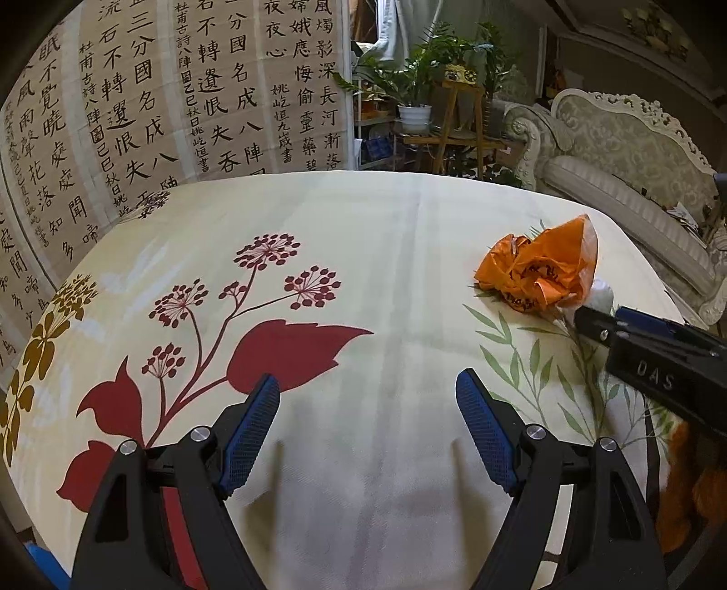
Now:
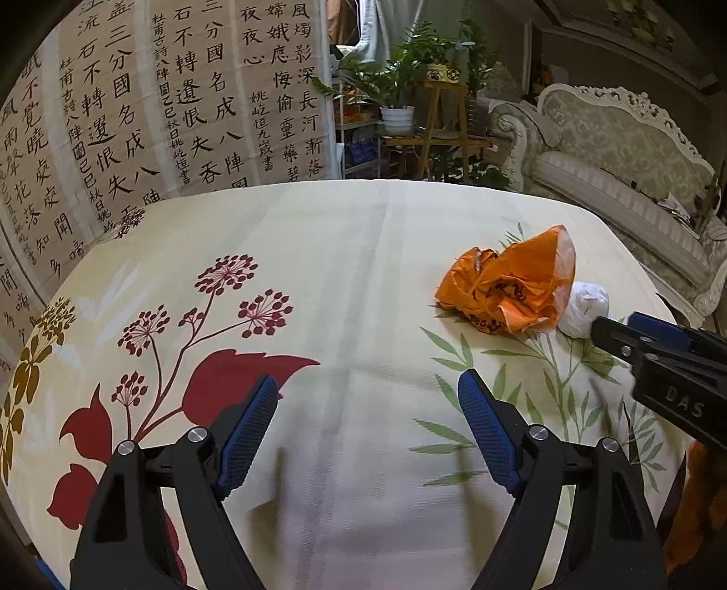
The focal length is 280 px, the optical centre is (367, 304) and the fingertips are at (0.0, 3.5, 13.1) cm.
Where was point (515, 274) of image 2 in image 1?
[548, 255]
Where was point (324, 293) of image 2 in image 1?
[371, 270]
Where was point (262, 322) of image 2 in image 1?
[310, 295]
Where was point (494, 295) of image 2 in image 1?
[527, 276]
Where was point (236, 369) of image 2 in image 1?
[287, 338]
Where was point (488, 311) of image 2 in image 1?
[523, 289]
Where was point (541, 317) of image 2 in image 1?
[571, 293]
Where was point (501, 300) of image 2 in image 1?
[534, 280]
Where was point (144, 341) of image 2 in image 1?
[180, 313]
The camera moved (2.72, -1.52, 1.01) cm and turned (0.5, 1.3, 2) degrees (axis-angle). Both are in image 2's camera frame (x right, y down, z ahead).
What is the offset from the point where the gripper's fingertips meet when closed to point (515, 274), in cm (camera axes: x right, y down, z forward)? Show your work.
Match in image 1: (548, 255)
Lens distortion: too large to triangulate
Depth ≈ 13.7 cm
Right of the camera ≈ 8.1 cm
Down from the camera ≈ -1.7 cm
From the fingertips = (right, down, depth) − fingertips = (8.1, -1.7, 13.7) − (0.0, 3.5, 13.1) = (8.1, -5.2, 0.6) cm
Would closing now pinch that exact spot? no
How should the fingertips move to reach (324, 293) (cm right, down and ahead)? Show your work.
Match in image 1: (371, 270)
Lens distortion: small
Without the rotation = (371, 270) rotated by (-0.5, -1.3, -2) degrees = (364, 272)
Shift in x = 364 − 324 = 40 px
Pixels from centre = 364 − 367 = -3 px
Depth = (focal length × move right − pixels from centre × move ahead) ÷ shift = (280 × 2.72 − (-3) × 1.01) ÷ 40 = (761.6 − (-3.03)) ÷ 40 = 764.63 ÷ 40 = 19.1 cm
Right of the camera = (x − centre x) × depth ÷ focal length = (324 − 367) × 19.1 ÷ 280 = -2.9 cm
Down from the camera = (y − centre y) × depth ÷ focal length = (293 − 304) × 19.1 ÷ 280 = -0.8 cm
From the fingertips = (right, down, depth) − fingertips = (-2.9, -0.8, 19.1) − (0.0, 3.5, 13.1) = (-2.9, -4.3, 6.0) cm
Would closing now pinch that exact spot? no
